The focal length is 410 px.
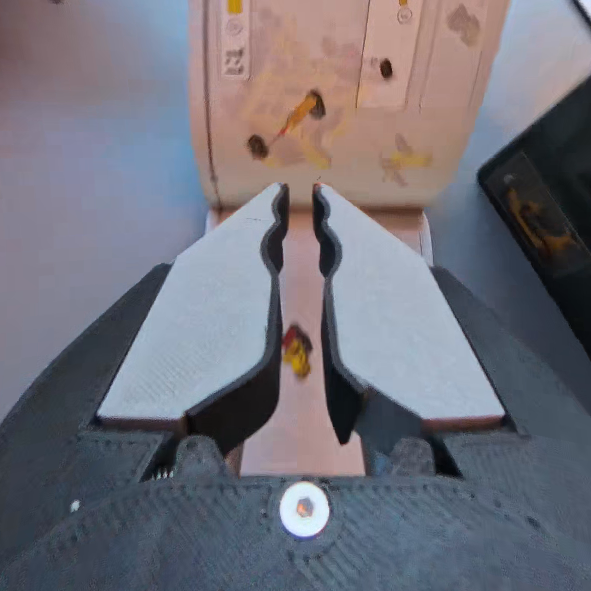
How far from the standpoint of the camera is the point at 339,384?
0.246ft

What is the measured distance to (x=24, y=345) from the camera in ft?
0.58

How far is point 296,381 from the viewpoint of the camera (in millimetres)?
182

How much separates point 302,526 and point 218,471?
1.3 centimetres

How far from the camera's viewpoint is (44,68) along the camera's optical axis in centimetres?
18.7

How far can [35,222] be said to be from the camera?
0.595ft

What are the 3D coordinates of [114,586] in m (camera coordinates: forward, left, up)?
(0.050, 0.019, -0.029)

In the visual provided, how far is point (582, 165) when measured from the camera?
5.31 inches

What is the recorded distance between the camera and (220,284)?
0.09 meters

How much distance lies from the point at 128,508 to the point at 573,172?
0.16 m

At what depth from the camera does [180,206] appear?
0.610ft

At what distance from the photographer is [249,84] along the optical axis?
13.7 cm

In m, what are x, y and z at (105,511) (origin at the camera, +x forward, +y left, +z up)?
(0.055, 0.023, -0.025)

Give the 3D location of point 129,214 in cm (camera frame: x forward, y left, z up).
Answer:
(18.4, 7.5, 3.9)
